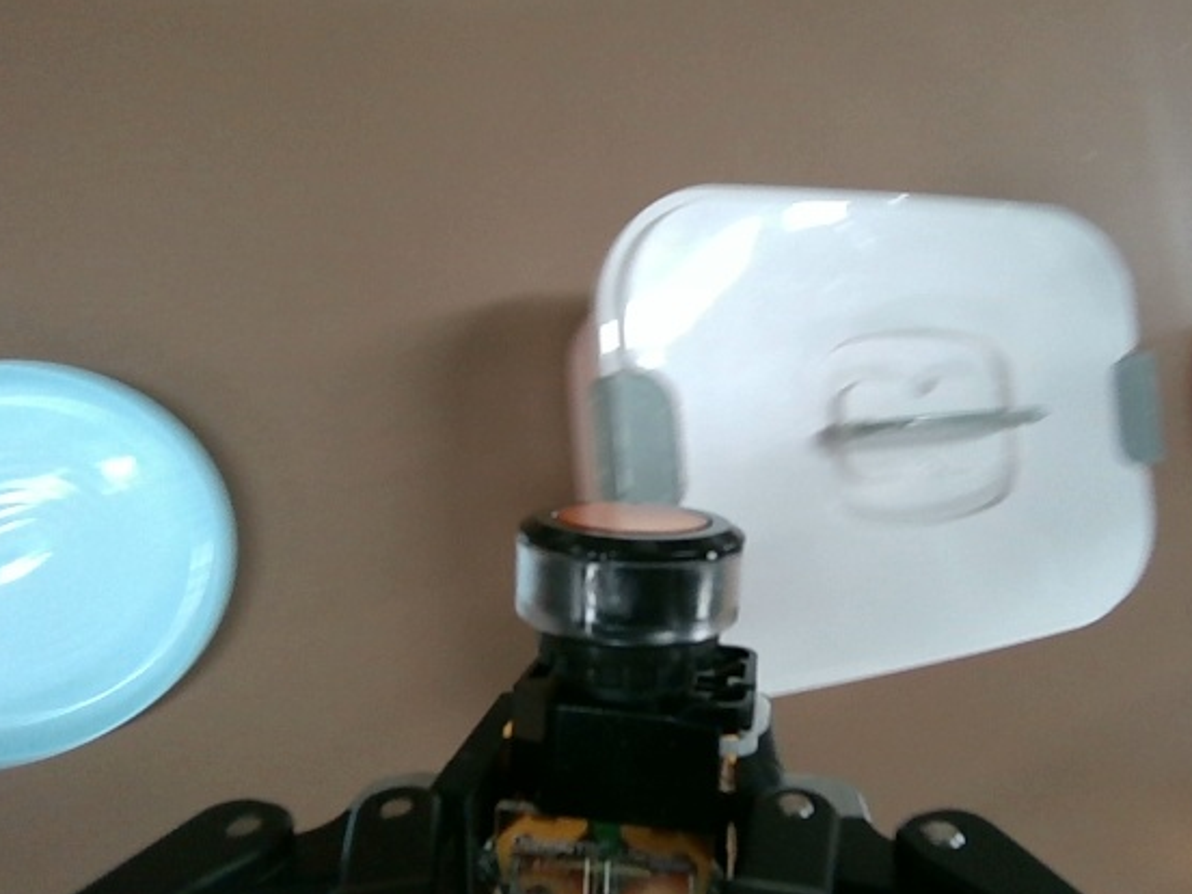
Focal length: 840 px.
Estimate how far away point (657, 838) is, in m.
0.123
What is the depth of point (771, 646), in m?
0.383
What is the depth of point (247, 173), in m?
0.448
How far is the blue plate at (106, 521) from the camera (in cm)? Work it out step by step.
Real size ~ 16.9 cm
Opposite edges: (107, 381), (107, 730)
Size in the image = 730 - 381 = 349 px
Depth = focal length * real size / size in the image = 840 * 16.9 / 349 = 40.7 cm
